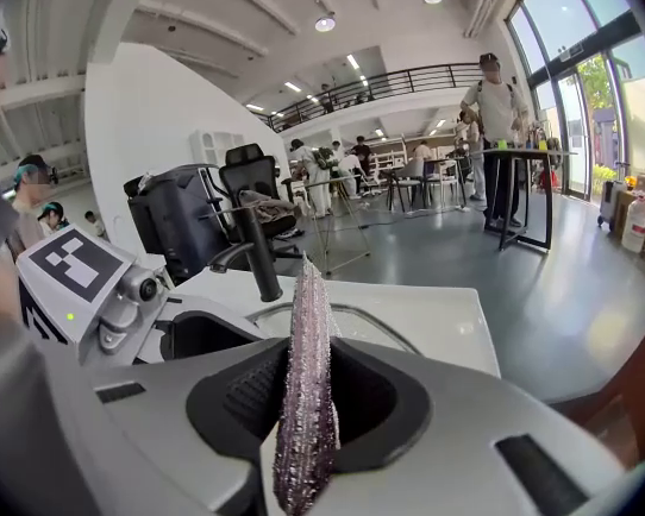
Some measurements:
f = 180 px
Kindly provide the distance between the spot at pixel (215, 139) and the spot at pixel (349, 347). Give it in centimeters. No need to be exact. around 326 centimeters
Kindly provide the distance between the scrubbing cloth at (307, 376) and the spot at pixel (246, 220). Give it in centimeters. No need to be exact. around 26 centimeters
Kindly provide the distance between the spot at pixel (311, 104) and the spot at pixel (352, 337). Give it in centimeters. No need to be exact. around 658 centimeters
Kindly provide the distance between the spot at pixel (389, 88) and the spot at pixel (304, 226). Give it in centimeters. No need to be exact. around 521 centimeters
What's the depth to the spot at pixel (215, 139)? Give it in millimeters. around 2167 millimeters
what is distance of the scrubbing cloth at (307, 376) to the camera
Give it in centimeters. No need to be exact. around 7 centimeters
